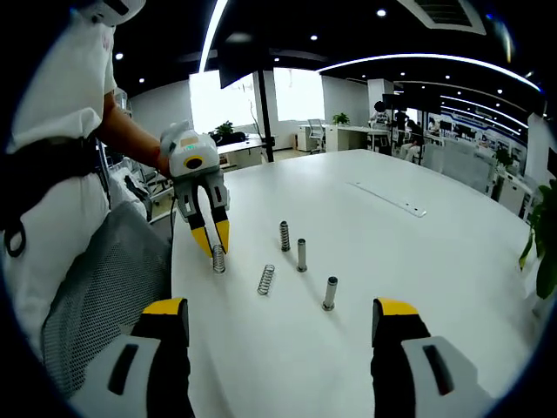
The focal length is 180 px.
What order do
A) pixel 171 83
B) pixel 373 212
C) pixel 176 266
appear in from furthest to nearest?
pixel 171 83
pixel 373 212
pixel 176 266

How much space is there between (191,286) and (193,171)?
187mm

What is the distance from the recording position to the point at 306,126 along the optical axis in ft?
14.499

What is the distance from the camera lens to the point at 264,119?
0.987 m

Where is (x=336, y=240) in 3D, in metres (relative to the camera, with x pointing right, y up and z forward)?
(0.107, -0.048, 0.347)

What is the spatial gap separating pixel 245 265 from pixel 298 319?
0.138m

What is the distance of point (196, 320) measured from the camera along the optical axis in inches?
8.32

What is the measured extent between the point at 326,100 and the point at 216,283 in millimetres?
6007

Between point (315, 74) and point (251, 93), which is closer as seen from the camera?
point (251, 93)

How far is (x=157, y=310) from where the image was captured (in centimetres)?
7.9

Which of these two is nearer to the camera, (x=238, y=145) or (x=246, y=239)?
(x=246, y=239)

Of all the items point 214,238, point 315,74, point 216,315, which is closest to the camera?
point 216,315

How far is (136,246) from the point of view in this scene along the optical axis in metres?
0.270

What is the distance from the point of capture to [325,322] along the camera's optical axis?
20.4 cm

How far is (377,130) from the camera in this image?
10.712ft

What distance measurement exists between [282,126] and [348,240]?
5.063m

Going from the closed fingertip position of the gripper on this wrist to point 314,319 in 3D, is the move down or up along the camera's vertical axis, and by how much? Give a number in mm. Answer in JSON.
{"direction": "down", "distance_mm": 72}

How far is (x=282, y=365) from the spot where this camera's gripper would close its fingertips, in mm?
112

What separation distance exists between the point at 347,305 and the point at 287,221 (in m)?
0.243

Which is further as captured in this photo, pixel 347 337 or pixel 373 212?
pixel 373 212

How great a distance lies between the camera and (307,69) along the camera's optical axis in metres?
4.102

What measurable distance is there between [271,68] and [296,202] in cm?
514.5

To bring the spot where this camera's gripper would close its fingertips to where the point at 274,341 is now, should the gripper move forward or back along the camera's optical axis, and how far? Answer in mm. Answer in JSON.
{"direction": "forward", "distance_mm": 61}

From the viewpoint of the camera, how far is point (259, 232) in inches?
15.44

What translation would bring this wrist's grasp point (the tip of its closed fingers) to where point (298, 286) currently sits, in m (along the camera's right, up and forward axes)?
(0.022, -0.044, 0.138)

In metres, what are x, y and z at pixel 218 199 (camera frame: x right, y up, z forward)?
(-0.097, 0.025, 0.268)

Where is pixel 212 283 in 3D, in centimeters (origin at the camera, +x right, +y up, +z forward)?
(-11.4, -11.1, 27.5)
